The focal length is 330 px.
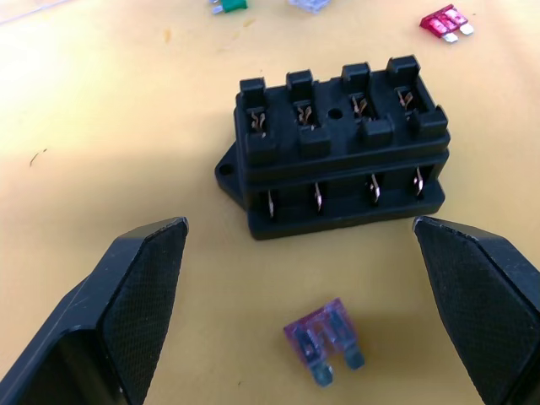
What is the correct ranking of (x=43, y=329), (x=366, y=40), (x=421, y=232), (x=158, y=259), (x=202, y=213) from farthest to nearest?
(x=366, y=40), (x=202, y=213), (x=421, y=232), (x=158, y=259), (x=43, y=329)

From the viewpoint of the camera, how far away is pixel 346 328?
0.094m

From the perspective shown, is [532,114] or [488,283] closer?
[488,283]

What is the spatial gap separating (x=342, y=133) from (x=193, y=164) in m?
0.062

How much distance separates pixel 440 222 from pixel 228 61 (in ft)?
0.400

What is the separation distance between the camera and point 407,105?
0.107m

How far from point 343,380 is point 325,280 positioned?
0.029m

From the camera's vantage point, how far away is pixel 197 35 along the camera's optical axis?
0.174 m

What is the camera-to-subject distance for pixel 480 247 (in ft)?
0.236

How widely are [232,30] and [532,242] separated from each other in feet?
0.530

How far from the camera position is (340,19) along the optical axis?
0.168 meters

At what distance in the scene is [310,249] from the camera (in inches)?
4.49

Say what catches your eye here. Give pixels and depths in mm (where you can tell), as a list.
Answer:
- clear fuse [307, 4]
- purple fuse [325, 344]: 94 mm
- green fuse [230, 6]

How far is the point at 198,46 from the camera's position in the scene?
170 millimetres

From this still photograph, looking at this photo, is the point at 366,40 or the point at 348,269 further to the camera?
the point at 366,40

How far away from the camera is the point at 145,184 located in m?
0.131

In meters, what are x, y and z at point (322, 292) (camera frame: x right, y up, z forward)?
(0.017, -0.030, 0.106)

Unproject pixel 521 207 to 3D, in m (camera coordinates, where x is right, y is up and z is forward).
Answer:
(0.085, -0.003, 0.110)
